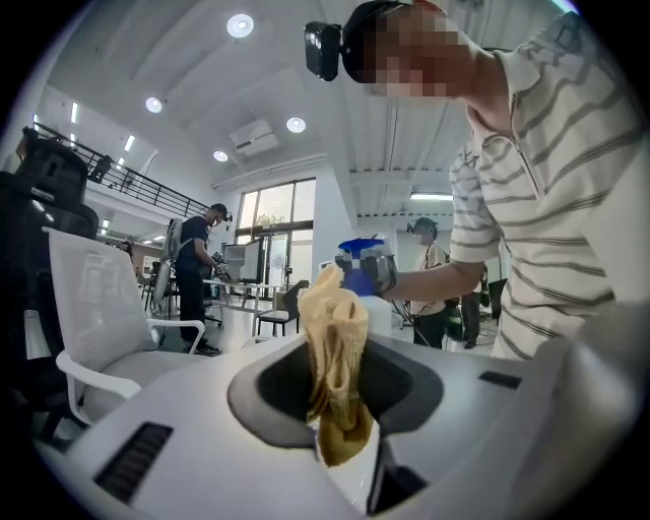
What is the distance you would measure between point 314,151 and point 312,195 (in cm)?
142.7

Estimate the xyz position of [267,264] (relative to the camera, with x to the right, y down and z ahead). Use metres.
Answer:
(-1.985, 0.186, 4.879)

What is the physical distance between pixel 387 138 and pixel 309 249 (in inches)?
138.62

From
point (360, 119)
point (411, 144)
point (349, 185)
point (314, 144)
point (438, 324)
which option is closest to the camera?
point (438, 324)

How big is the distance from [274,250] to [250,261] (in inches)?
139.83

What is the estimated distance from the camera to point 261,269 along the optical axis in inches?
55.51

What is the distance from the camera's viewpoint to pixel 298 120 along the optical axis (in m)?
3.225

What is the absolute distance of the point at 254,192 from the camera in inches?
207.16

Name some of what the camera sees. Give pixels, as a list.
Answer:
- white chair [95,315]

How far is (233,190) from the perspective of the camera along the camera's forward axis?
17.016ft

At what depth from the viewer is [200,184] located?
4.215 meters

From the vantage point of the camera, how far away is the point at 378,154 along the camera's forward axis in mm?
1896

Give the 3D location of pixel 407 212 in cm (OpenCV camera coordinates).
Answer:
(208.3, -120.6, 365.7)

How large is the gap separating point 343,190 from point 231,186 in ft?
16.355

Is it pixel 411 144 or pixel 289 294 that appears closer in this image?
pixel 289 294

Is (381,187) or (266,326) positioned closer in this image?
(266,326)

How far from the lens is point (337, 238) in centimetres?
418.1

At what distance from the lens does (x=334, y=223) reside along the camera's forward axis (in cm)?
425.4
